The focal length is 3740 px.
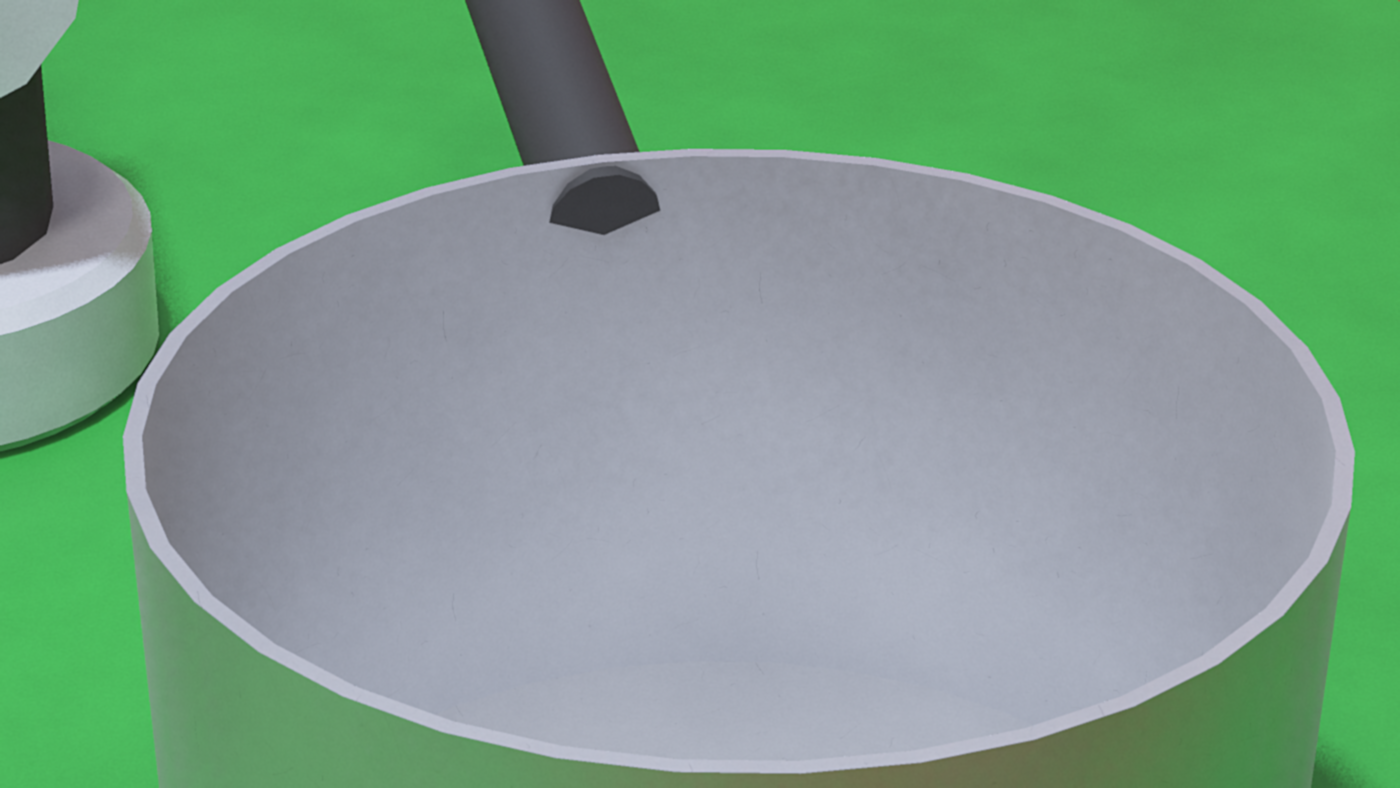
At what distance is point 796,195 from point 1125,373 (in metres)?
0.071

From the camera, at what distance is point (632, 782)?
52.9 centimetres

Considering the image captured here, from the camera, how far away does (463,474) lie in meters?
0.712

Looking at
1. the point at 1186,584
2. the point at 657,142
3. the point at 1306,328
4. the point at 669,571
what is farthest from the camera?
the point at 657,142

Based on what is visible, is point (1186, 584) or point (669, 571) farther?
point (669, 571)

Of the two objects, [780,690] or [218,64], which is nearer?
[780,690]

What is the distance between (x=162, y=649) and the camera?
1.921ft

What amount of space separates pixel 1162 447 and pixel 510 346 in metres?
0.124

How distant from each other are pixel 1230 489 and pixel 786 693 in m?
0.116

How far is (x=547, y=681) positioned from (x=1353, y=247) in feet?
0.899

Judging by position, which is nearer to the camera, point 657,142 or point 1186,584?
point 1186,584

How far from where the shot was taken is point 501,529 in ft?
2.370

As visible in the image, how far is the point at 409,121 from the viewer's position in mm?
974

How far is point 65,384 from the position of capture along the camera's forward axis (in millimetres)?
825

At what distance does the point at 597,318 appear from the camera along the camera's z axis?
0.709m

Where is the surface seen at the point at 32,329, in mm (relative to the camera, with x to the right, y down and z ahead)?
(-145, -14, 813)

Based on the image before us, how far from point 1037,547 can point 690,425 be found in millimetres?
71

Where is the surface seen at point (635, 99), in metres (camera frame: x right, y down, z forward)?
(-0.017, -0.078, 0.987)

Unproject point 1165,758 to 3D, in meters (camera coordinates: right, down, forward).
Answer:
(0.069, 0.054, 0.553)

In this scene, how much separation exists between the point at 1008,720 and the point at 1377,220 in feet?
0.816

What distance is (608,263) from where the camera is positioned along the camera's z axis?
0.705m

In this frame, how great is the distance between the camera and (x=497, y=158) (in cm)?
95.5

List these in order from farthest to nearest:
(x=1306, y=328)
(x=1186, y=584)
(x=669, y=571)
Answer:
(x=1306, y=328) > (x=669, y=571) > (x=1186, y=584)
